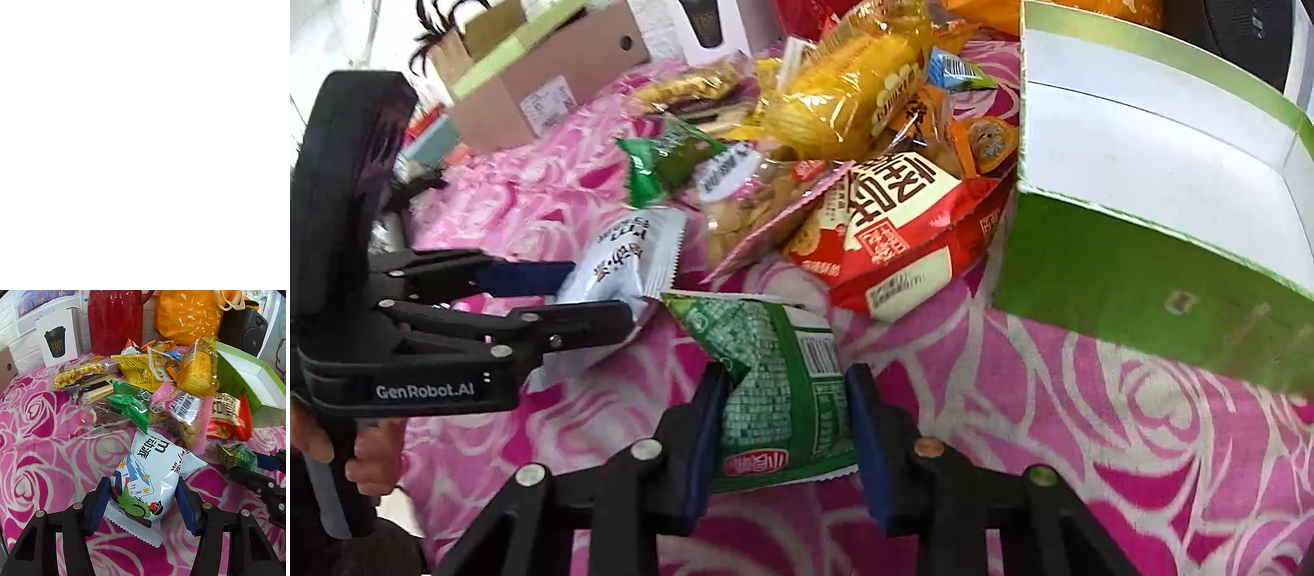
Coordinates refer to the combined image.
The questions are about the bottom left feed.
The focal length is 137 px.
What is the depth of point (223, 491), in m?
0.131
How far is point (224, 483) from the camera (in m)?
0.137
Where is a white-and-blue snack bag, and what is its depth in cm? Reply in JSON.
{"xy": [151, 476], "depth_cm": 10.1}
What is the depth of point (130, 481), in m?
0.102
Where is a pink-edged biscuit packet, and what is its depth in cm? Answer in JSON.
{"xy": [184, 419], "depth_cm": 12.9}
